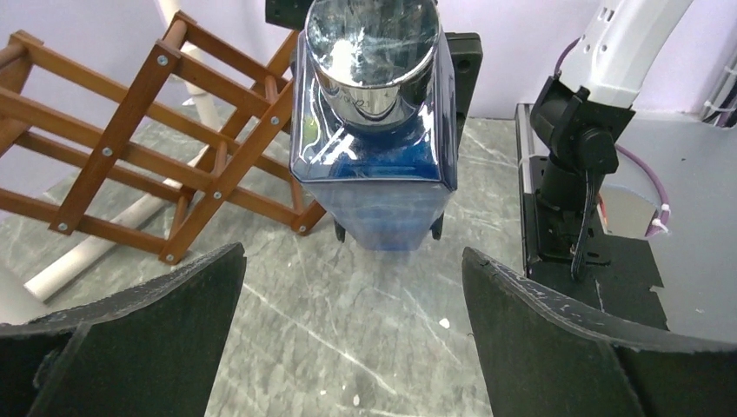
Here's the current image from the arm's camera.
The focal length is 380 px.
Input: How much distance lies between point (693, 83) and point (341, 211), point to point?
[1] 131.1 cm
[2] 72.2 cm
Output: 2
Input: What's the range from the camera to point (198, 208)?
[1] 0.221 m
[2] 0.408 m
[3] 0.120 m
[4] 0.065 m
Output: 2
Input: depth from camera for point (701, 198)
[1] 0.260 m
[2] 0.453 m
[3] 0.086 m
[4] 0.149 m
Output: 2
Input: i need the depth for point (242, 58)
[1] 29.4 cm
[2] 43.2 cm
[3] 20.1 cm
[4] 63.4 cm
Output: 2
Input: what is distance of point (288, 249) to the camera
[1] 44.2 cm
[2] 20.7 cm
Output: 1
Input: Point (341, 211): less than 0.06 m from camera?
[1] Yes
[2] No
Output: 2
